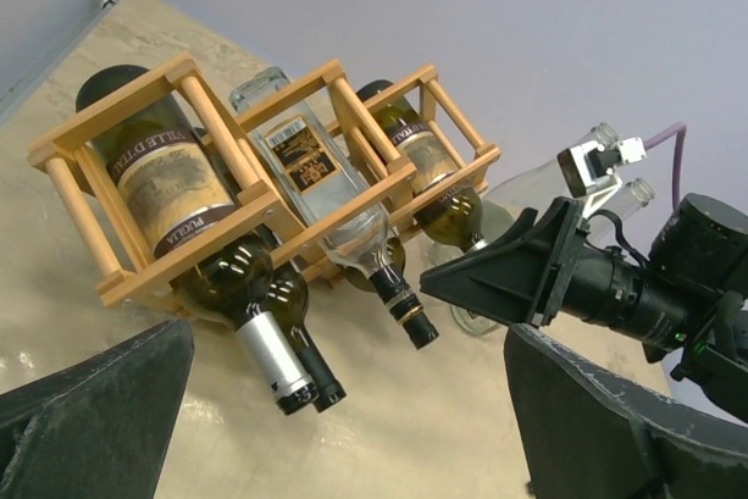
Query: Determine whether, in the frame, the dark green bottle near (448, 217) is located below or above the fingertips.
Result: In the frame, the dark green bottle near (448, 217) is above the fingertips.
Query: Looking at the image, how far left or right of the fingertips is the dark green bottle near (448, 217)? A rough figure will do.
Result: Something like 89 mm to the right.
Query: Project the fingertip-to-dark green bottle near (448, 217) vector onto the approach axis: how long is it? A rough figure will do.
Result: Approximately 330 mm.
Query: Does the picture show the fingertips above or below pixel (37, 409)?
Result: In the picture, the fingertips are above pixel (37, 409).
